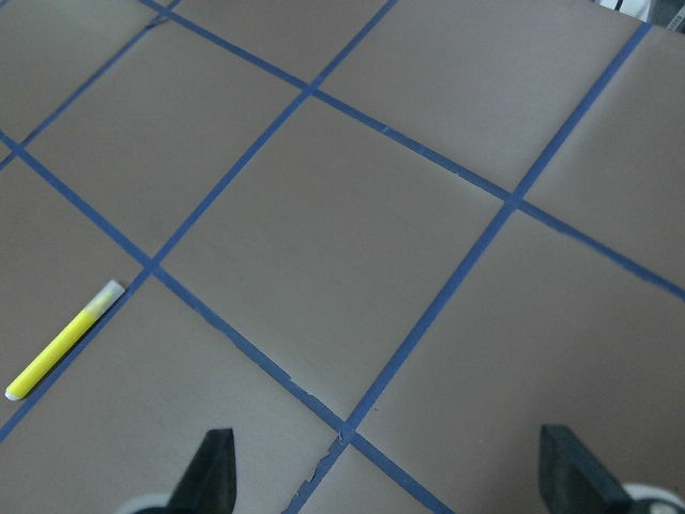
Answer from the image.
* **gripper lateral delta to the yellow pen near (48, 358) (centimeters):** 28.2 left
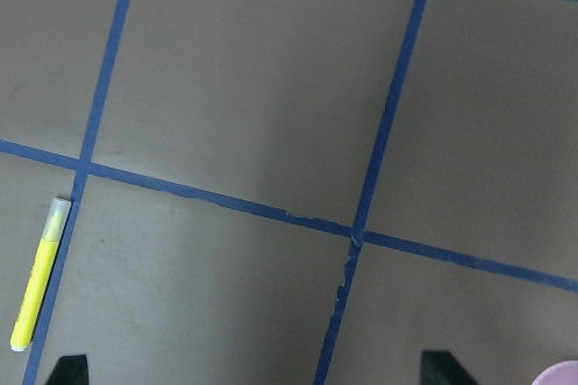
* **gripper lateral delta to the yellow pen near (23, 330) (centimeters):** 16.6 left
